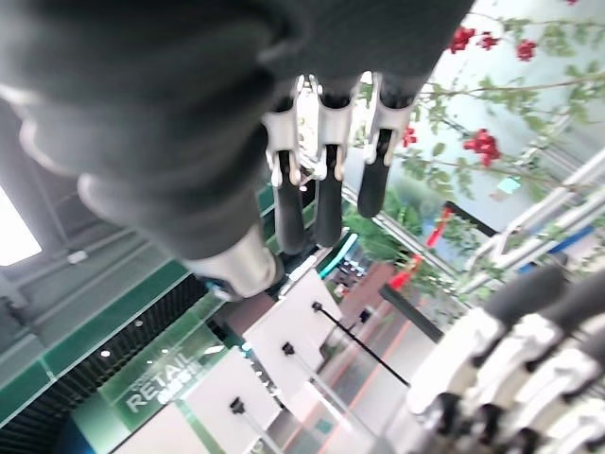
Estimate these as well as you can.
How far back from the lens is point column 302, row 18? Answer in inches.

2.2 in or so.

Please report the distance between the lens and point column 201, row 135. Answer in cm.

Close to 5.4 cm.

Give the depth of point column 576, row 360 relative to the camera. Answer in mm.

Its depth is about 134 mm.

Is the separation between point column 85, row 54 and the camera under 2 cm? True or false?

False

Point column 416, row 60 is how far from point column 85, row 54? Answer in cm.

About 6.8 cm apart.

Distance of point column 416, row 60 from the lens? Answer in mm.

That's 72 mm.

